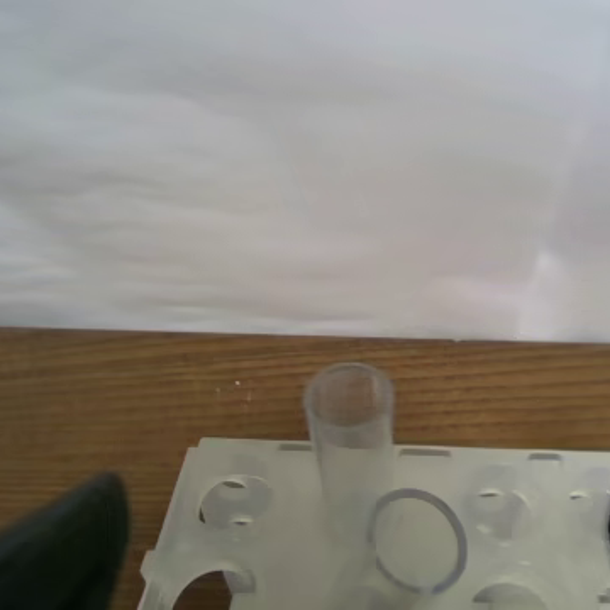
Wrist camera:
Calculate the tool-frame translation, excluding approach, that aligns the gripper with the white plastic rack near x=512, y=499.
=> You'd move 3.4 centimeters to the right and 2.5 centimeters down.
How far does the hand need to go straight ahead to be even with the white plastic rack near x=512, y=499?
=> About 2.9 centimeters.
